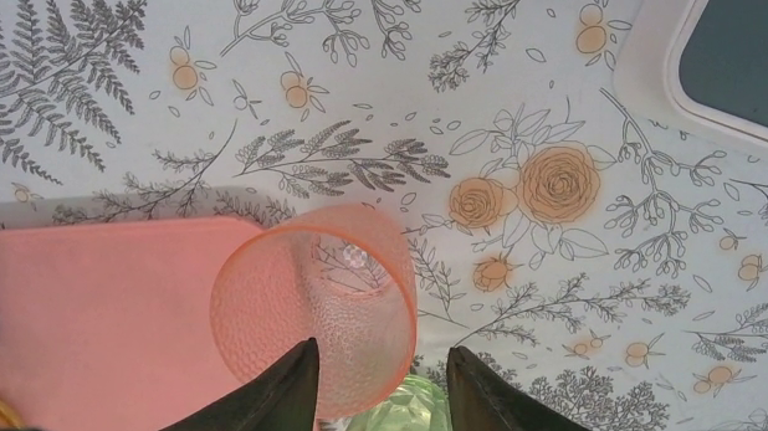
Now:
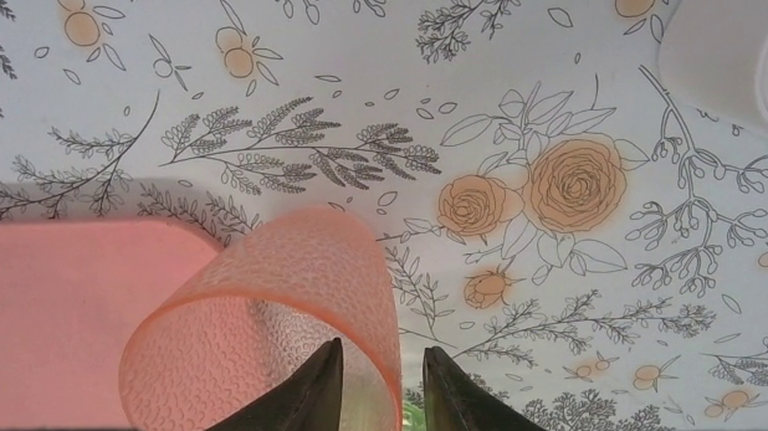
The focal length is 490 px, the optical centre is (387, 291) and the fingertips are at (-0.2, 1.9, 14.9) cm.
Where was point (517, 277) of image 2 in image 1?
[517, 263]
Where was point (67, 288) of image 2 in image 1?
[152, 279]
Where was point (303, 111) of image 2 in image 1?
[344, 131]
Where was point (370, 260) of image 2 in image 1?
[395, 250]
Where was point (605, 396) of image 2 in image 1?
[602, 373]
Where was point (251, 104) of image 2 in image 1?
[304, 127]
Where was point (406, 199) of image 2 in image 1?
[424, 198]
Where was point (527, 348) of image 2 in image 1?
[529, 327]
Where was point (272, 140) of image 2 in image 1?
[319, 154]
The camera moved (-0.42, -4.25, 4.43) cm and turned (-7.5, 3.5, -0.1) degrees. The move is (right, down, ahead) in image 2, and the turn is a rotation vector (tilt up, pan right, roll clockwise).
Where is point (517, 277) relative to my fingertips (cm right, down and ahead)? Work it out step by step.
In image 1: (517, 263)
Lens distortion: small
Without the rotation = (517, 263) rotated by (7.5, -3.5, 0.1) degrees = (487, 199)
Parallax in y = 199 − 277 = -78 px
Pixels from centre = 199 − 291 = -92 px
Depth = (focal length × move down − pixels from centre × move ahead) / parallax = (490 × (-4.25) − (-92) × 4.43) / (-78) = (-2082.5 − (-407.56)) / (-78) = -1674.94 / (-78) = 21.5 cm
Right of the camera = (x − centre x) × depth / focal length = (517 − 387) × 21.5 / 490 = 5.7 cm
Down from the camera = (y − centre y) × depth / focal length = (277 − 291) × 21.5 / 490 = -0.6 cm
Offset = (right, down, depth) − fingertips = (5.7, -0.6, 21.5) − (-0.2, 1.9, 14.9) = (5.9, -2.5, 6.6) cm
If I closed now, would that point be between the fingertips? no
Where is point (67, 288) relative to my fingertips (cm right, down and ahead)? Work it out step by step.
In image 1: (152, 279)
Lens distortion: small
Without the rotation = (152, 279) rotated by (7.5, -3.5, 0.1) degrees = (111, 212)
Parallax in y = 212 − 288 = -76 px
Pixels from centre = 212 − 291 = -79 px
Depth = (focal length × move down − pixels from centre × move ahead) / parallax = (490 × (-4.25) − (-79) × 4.43) / (-76) = (-2082.5 − (-349.97)) / (-76) = -1732.53 / (-76) = 22.8 cm
Right of the camera ≈ -15.1 cm
Down from the camera ≈ -0.1 cm
Offset = (right, down, depth) − fingertips = (-15.1, -0.1, 22.8) − (-0.2, 1.9, 14.9) = (-14.9, -2.0, 7.9) cm
If I closed now, would that point be between the fingertips? no
